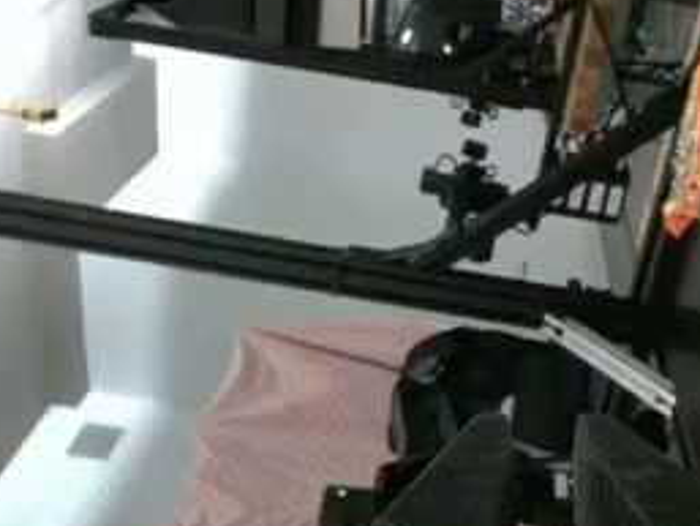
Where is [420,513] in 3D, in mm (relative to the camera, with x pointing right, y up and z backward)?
(6, -22, -79)

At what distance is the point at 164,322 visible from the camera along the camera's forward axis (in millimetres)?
4805

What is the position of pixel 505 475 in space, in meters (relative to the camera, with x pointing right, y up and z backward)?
(0.015, -0.021, -0.086)

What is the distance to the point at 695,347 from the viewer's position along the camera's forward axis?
68.0 cm

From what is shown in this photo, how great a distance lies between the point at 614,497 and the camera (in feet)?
0.270

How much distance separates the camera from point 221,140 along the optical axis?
4.591 meters

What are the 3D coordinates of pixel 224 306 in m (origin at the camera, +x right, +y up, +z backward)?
(-0.615, -0.226, -4.708)

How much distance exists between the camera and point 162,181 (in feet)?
15.474

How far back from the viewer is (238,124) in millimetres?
4553

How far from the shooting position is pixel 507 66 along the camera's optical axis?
2.972 metres

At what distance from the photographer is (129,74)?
495.5cm

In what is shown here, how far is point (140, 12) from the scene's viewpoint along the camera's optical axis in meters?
3.093

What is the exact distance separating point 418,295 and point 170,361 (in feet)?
13.514
